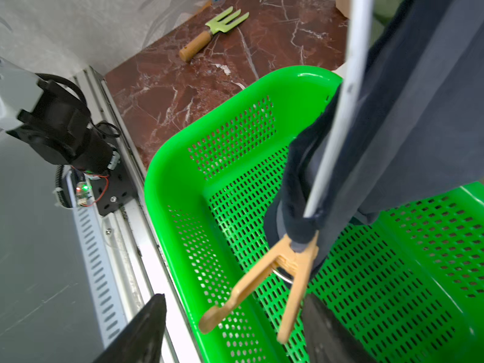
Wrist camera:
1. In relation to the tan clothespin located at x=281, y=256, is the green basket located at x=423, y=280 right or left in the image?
right
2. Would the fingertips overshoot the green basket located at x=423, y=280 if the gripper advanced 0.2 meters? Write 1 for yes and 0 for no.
1
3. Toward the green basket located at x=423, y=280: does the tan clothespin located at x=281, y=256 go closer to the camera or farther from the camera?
farther
